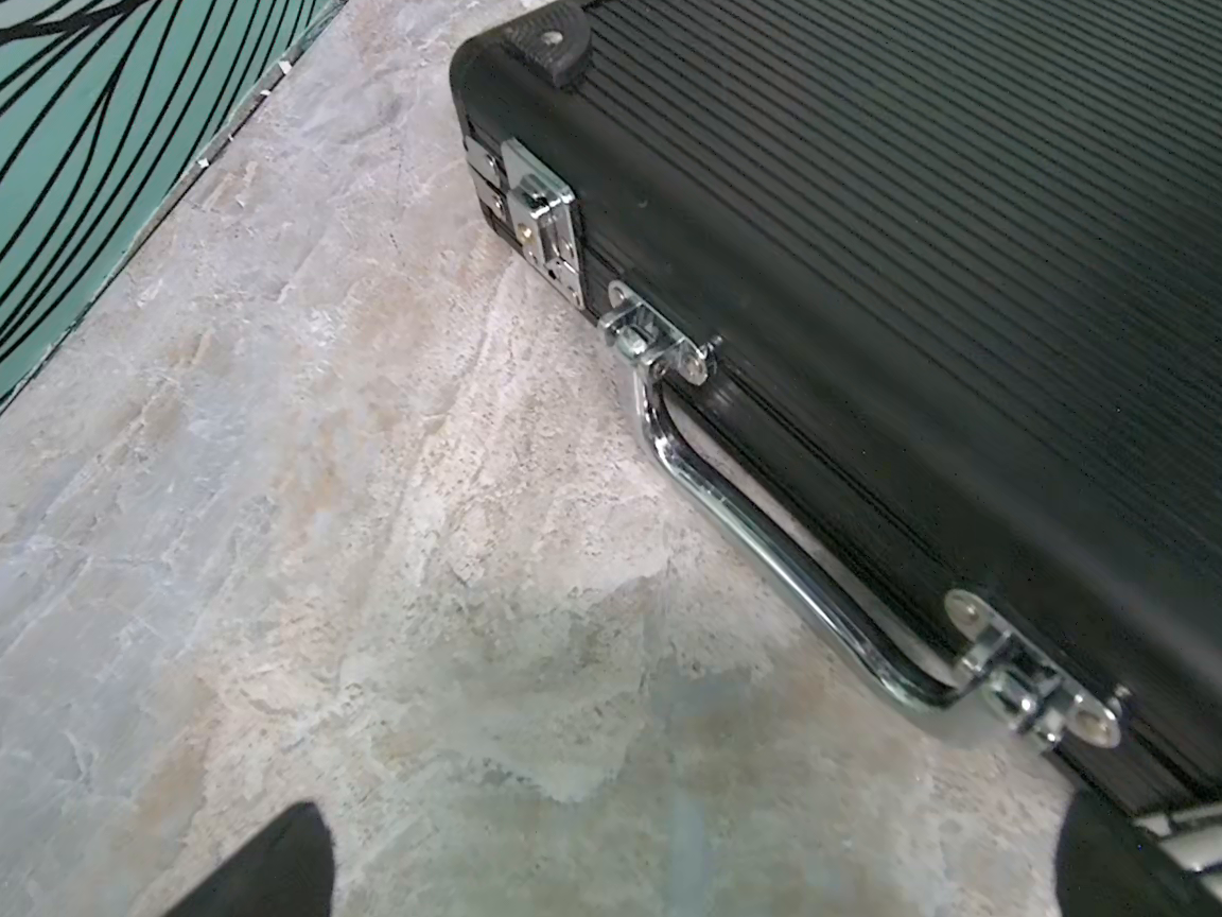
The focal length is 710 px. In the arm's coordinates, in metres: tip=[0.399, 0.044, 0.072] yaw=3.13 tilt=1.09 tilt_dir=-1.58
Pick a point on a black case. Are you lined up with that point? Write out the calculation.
Black case: at (1209, 338)
Spot straight below the gripper: (694, 872)
Gap right in the image ≈ 0.109 m
Gap up in the image ≈ 0.084 m
Image right, in the arm's axes = (cos(yaw), sin(yaw)) = (cos(3.13), sin(3.13)) = (-1.000, 0.012)
Image up, in the arm's axes = (-sin(yaw), cos(yaw)) = (-0.012, -1.000)
Move = gap right × image right + gap up × image up = 0.109 × (-1.000, 0.012) + 0.084 × (-0.012, -1.000) = (-0.110, -0.083) m
New position = tip + move = (0.399, 0.044) + (-0.110, -0.083) = (0.289, -0.039) m
Distance to move = √((-0.110)² + (-0.083)²) = 0.138 m
Lined up (within 0.02 m)? 0.138 ≥ 0.02, so no
